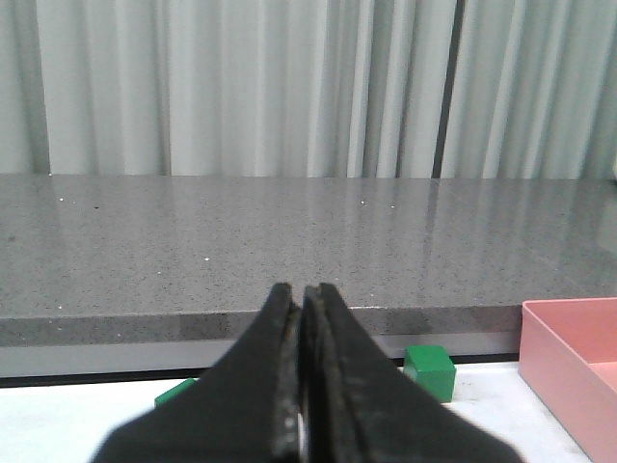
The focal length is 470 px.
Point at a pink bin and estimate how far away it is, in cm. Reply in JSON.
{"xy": [560, 349], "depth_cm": 54.1}
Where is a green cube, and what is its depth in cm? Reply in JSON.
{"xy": [429, 366], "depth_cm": 57.4}
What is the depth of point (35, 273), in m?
0.661
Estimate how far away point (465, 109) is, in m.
1.207
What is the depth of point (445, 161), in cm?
124.4
